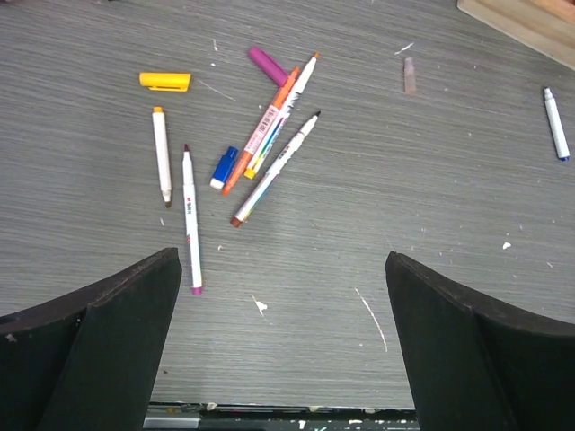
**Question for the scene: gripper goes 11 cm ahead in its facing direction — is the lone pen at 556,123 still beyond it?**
Yes.

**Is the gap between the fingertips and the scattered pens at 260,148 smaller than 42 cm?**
Yes.

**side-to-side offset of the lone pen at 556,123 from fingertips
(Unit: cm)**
30.0 right

